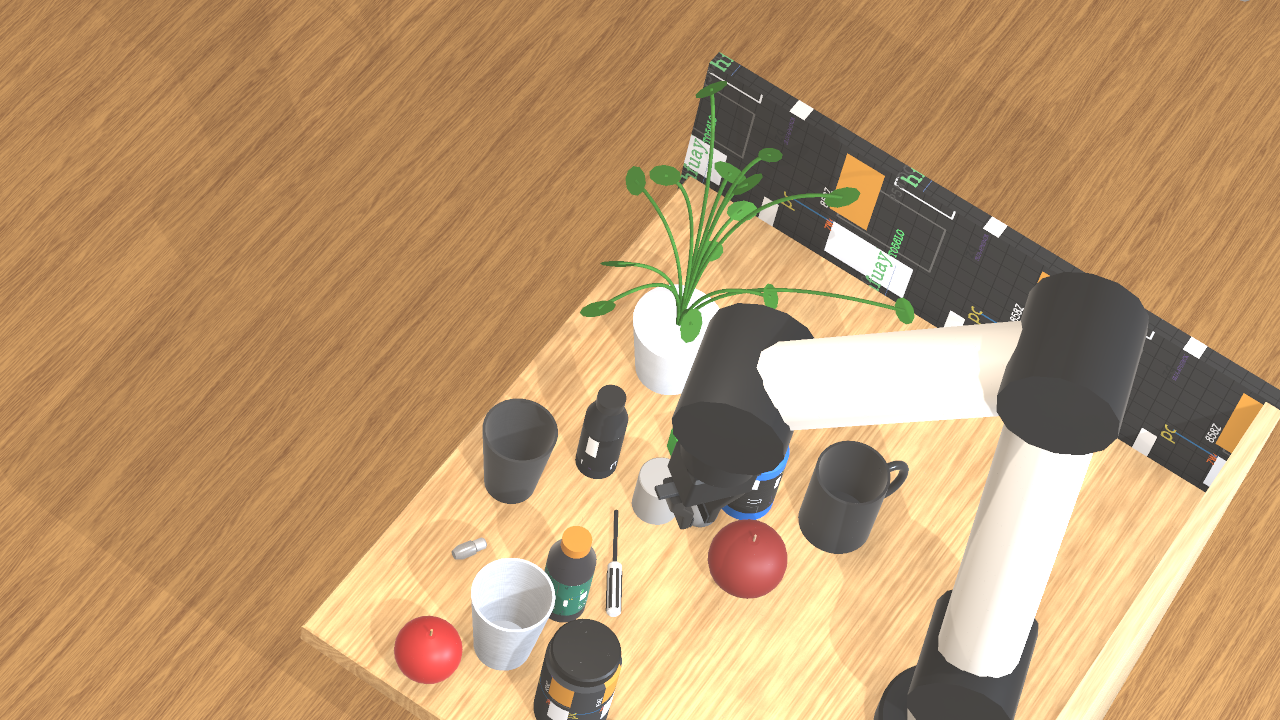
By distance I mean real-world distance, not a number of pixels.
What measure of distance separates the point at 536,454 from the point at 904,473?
38.4cm

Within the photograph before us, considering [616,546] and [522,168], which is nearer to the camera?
[616,546]

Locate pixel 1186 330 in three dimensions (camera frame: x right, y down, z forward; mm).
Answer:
(750, -40, 4186)

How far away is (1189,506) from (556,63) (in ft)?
4.439

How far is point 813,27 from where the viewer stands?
4.392 metres

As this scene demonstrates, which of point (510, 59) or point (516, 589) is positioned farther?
point (510, 59)

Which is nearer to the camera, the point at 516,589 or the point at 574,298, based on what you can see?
the point at 516,589

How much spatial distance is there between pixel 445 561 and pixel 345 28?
4.410ft

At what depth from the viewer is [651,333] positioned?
320.9 cm

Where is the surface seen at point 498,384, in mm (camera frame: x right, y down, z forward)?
(-185, 32, 3980)

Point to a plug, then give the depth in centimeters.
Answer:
(468, 548), 312.0 centimeters

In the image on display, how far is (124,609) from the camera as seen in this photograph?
3.725 m

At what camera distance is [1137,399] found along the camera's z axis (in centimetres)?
326.1

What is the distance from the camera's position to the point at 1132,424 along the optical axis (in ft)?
10.811

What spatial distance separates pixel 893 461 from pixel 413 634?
538 mm

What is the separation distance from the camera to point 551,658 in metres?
2.938

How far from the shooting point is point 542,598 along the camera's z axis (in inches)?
119.30

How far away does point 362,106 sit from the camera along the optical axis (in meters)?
4.199
